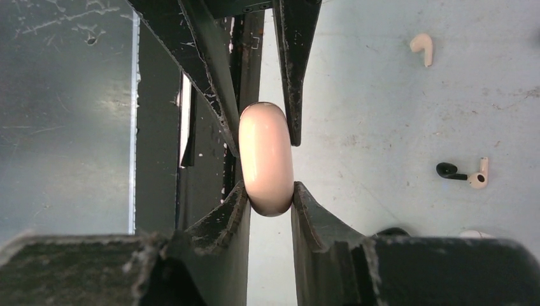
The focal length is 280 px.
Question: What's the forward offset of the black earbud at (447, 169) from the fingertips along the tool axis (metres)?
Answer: Approximately 0.075 m

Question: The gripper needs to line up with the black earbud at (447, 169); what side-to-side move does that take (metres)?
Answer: Right by 0.172 m

